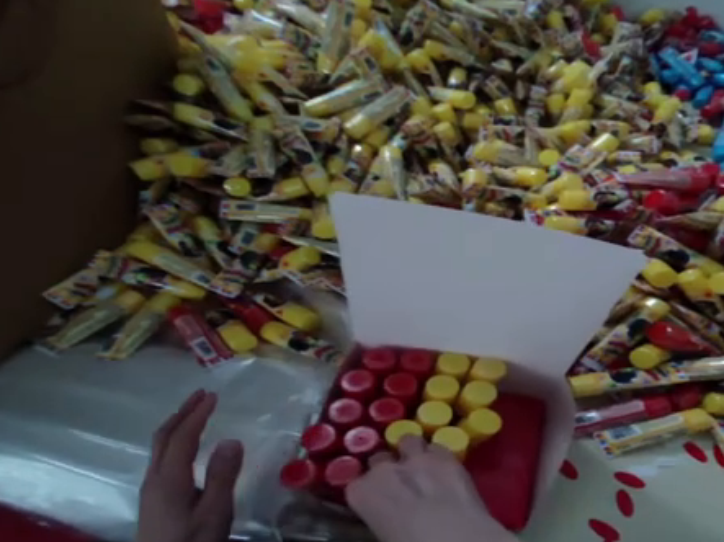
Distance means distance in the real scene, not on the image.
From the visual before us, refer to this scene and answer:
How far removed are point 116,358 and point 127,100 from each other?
0.361 meters

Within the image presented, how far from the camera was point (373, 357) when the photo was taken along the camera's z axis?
1.345 ft

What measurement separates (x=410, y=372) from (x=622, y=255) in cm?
21.9

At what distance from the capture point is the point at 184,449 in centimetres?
35.1

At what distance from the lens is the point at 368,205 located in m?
0.285

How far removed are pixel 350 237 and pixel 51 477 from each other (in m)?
0.383

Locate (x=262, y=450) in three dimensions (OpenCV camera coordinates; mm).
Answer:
(-80, 195, 424)

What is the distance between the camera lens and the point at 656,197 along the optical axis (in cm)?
51.2

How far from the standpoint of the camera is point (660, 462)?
1.342ft

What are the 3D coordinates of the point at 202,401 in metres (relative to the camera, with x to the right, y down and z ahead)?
(-0.107, 0.121, 0.370)

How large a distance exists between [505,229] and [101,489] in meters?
0.430

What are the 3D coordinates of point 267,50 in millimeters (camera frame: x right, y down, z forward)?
(-109, -367, 745)

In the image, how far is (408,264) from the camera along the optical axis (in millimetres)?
312

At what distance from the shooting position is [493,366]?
0.393m

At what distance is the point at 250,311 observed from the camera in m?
0.573

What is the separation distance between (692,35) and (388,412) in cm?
107.2

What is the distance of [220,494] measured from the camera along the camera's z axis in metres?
0.329
